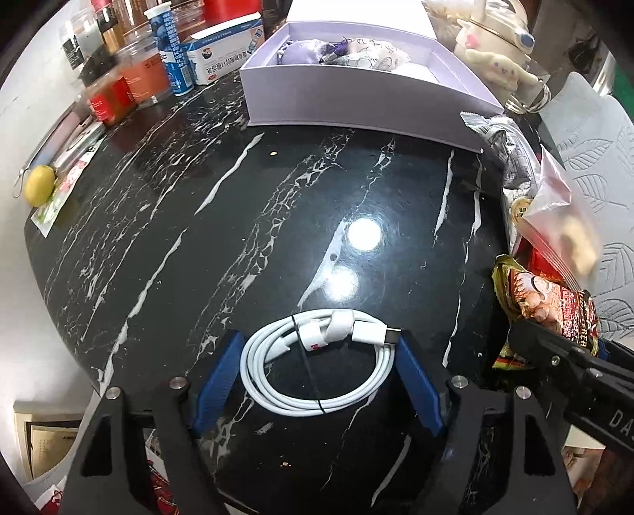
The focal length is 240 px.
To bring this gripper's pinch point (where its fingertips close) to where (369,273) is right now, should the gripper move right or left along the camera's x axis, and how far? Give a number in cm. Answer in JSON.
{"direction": "right", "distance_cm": 3.0}

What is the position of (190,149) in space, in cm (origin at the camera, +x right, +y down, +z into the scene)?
(-11.2, -10.6, 17.7)

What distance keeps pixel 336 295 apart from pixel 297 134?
0.136 metres

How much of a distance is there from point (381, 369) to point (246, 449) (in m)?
0.083

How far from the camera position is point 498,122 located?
4.82 inches

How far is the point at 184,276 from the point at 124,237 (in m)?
0.076

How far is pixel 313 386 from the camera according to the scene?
0.370 feet

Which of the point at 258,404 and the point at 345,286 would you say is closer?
the point at 258,404

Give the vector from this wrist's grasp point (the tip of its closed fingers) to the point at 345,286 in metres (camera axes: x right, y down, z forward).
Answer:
(0.017, -0.025, 0.001)

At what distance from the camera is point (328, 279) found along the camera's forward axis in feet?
0.438

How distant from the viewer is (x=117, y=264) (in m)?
0.137

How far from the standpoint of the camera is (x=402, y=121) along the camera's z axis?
0.545 feet

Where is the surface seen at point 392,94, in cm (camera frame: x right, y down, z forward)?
(5.8, -13.2, 14.5)

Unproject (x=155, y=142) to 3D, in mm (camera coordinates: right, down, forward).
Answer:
(-166, -130, 187)

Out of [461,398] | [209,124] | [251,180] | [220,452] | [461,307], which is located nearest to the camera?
[461,398]

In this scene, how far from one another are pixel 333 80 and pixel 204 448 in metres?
0.254

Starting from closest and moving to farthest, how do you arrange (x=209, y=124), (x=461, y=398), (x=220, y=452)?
(x=461, y=398) → (x=220, y=452) → (x=209, y=124)

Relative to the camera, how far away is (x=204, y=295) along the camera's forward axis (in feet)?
0.426

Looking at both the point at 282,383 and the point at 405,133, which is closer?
the point at 282,383

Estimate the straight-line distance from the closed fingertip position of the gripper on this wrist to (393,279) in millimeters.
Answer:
53

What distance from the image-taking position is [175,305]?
12.7 cm

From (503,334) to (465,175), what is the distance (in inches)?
5.08

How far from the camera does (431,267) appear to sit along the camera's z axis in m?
0.136

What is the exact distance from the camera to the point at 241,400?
109mm

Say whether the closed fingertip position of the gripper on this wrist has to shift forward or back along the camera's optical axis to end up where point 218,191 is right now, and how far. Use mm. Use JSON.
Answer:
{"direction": "forward", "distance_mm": 26}

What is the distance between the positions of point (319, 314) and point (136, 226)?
15.4 cm

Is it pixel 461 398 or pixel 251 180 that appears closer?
pixel 461 398
